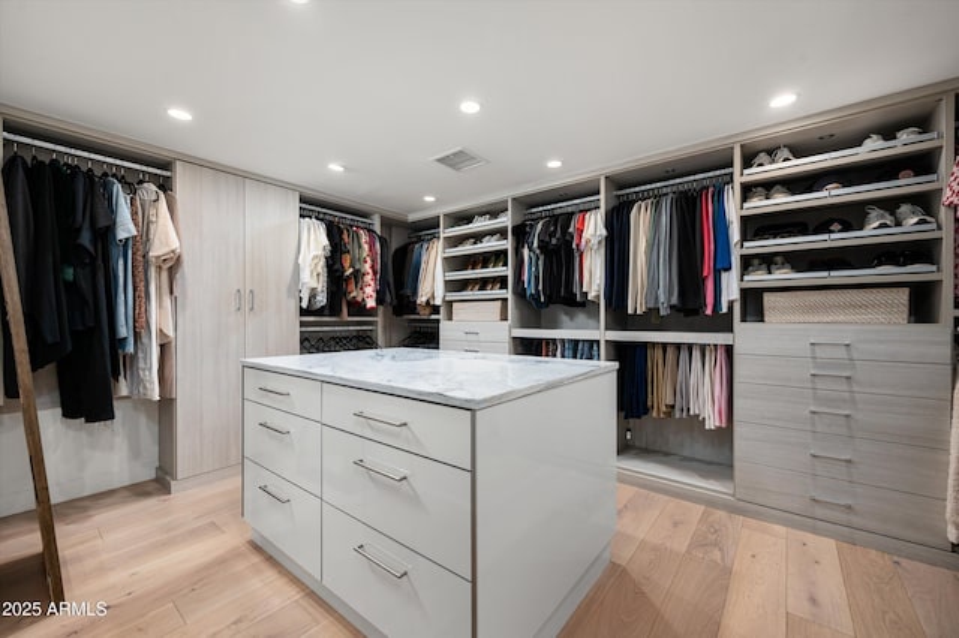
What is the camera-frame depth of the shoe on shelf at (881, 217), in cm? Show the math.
Edges: (864, 220), (895, 220)
Real size across the line of sight ≈ 16.0 cm
Apparent size = 895 − 864 = 31 px
Focal length ≈ 390 px
Distance = focal length × real size ÷ apparent size = 390 × 16.0 ÷ 31 = 201.3 cm
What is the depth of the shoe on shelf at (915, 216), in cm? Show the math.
Edges: (898, 222), (935, 219)
Real size across the line of sight ≈ 18.2 cm
Apparent size = √((935 − 898)² + (222 − 219)²) = 37 px
Distance = focal length × real size ÷ apparent size = 390 × 18.2 ÷ 37 = 191.8 cm
